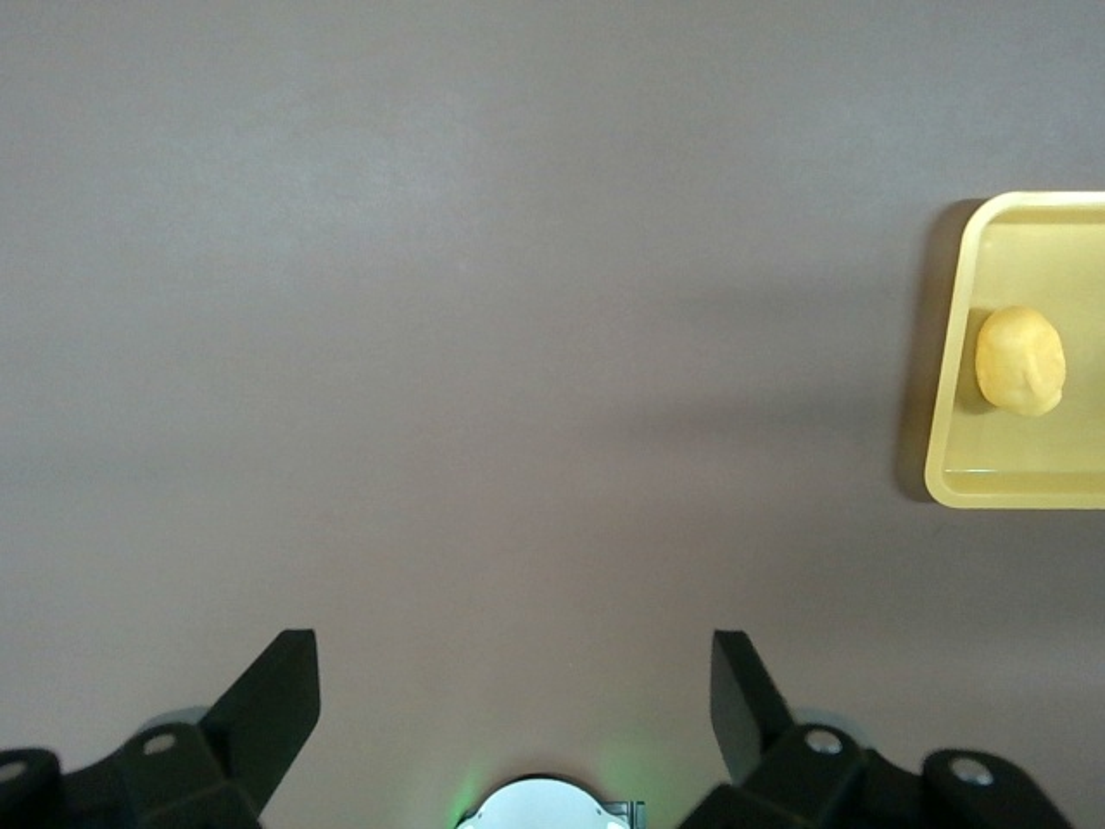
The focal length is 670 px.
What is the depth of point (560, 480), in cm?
60.5
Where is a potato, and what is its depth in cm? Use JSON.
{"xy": [1019, 360], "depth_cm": 51.7}
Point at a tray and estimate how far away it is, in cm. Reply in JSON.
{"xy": [962, 346], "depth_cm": 55.7}
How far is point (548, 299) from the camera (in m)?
0.56
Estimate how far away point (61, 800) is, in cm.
9.9
